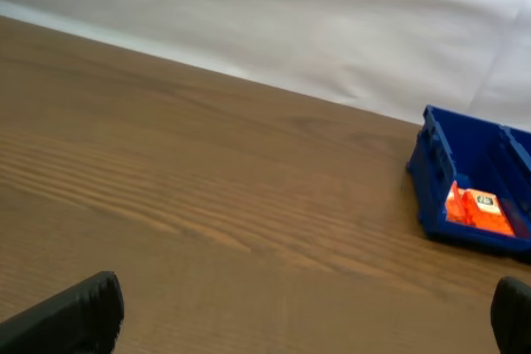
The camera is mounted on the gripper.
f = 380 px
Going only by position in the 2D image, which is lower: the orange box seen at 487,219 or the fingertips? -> In the 2D image, the fingertips appear lower than the orange box seen at 487,219.
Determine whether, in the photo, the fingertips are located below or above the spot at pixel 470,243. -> In the photo, the fingertips are below the spot at pixel 470,243.
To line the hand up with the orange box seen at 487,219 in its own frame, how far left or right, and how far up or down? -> Go 171 millimeters to the right and 150 millimeters down.
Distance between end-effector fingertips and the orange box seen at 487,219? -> I estimate 339 millimeters.
